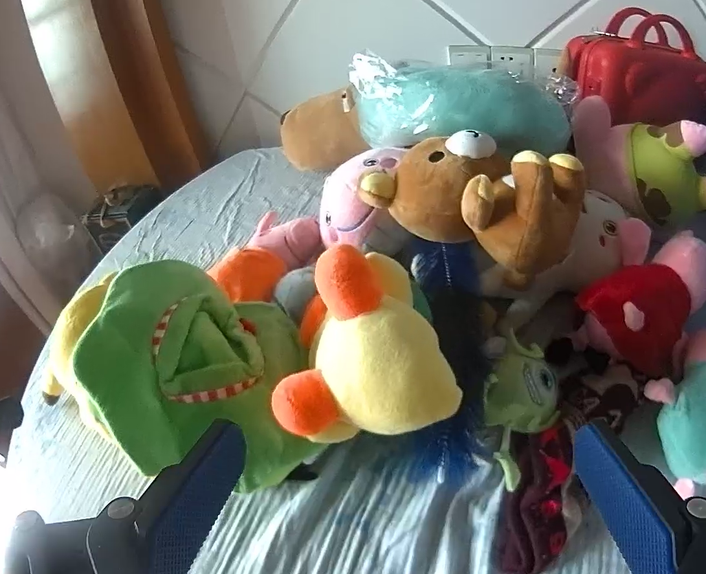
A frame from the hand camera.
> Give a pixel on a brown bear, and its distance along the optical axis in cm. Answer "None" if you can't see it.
x=484, y=201, 27.7 centimetres
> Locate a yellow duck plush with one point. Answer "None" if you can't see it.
x=380, y=363
